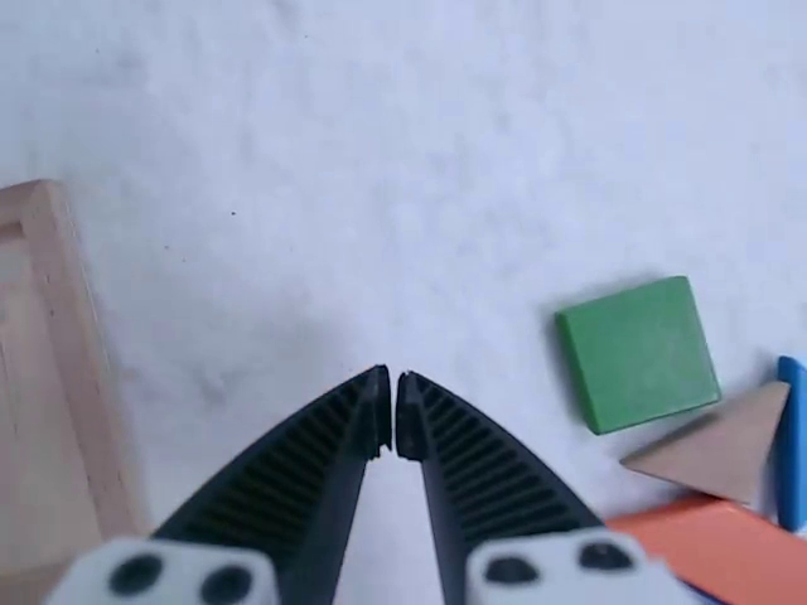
After a 90-degree counterclockwise rotation of the image, is the green square located at (634, 343) positioned above or below the blue triangle located at (791, 437)?
=> below
Scanning the picture right to left like Arabic text, which would you reach first, the blue triangle located at (791, 437) or the green square located at (634, 343)?
=> the blue triangle
